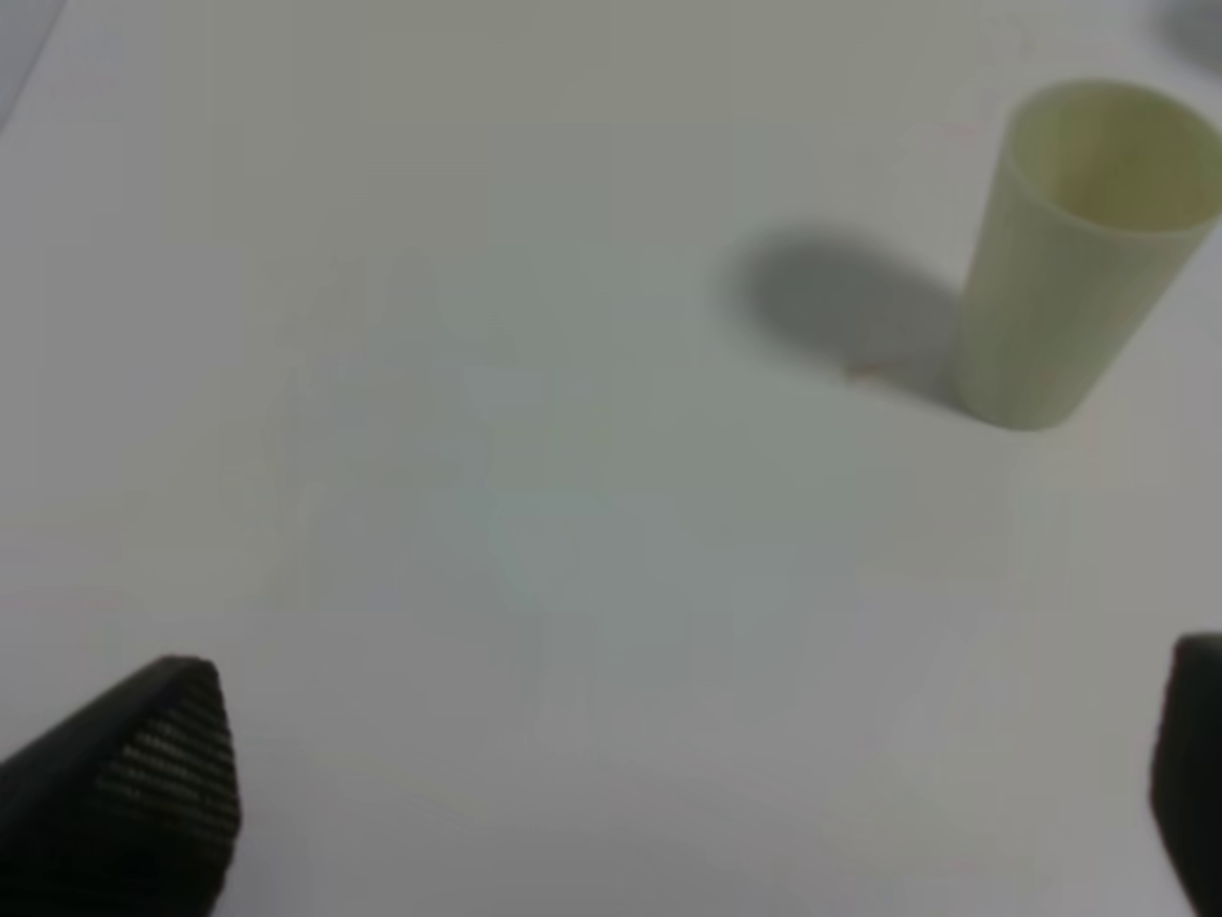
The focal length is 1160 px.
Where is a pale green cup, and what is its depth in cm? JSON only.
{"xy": [1079, 247], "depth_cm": 33.1}
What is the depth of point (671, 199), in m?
0.486
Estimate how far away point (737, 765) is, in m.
0.329
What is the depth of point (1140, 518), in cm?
38.5
